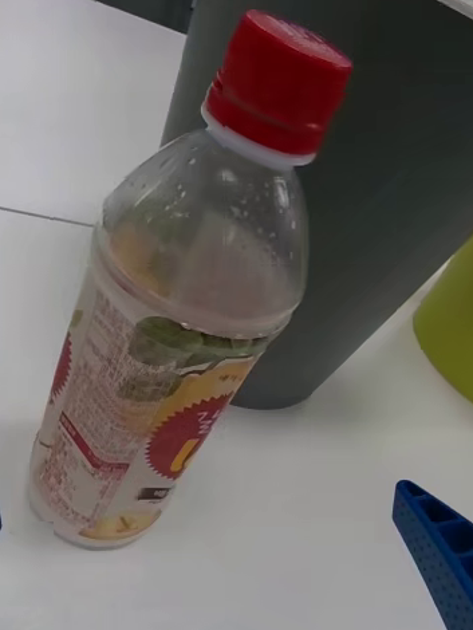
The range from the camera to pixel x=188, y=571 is 23.5 cm.
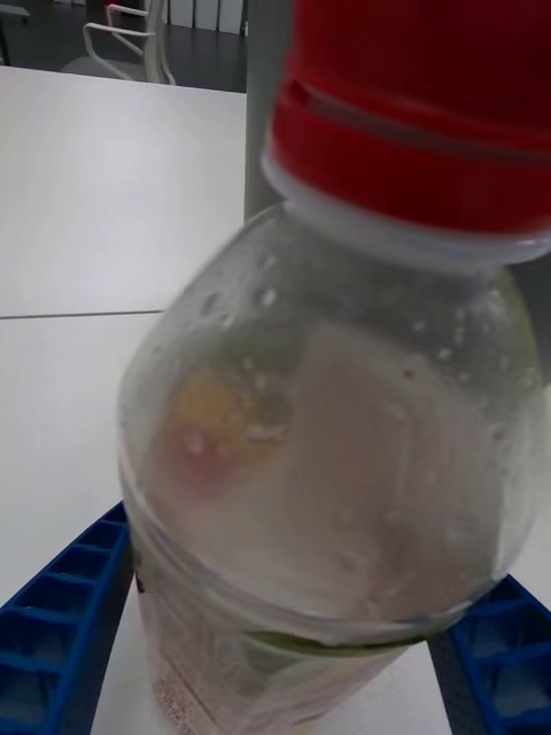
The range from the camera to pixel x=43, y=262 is 34.3 cm.
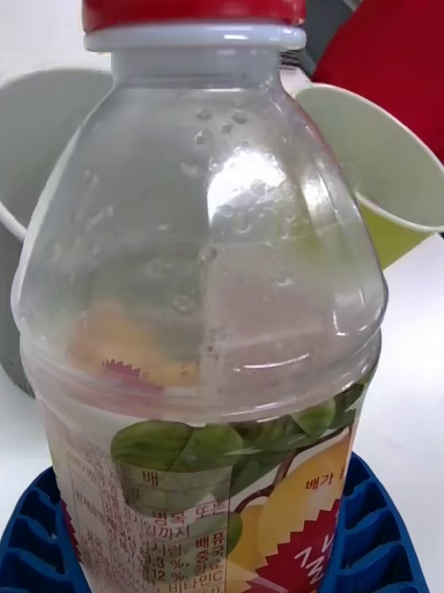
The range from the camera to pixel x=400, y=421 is 57.8 cm.
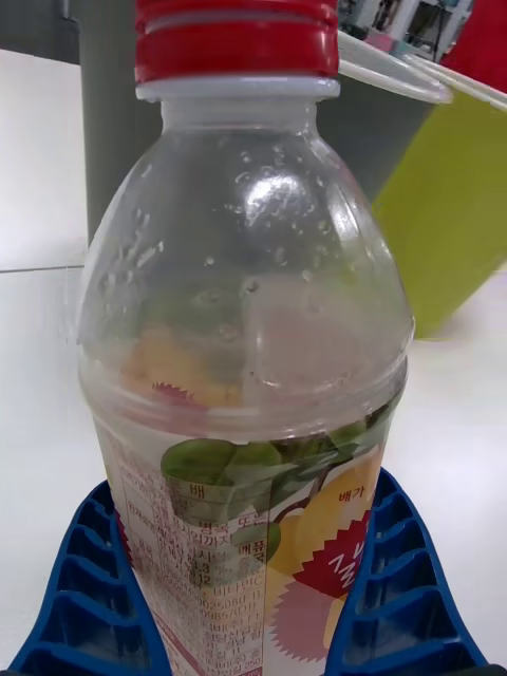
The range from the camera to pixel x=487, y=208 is 34.3 cm.
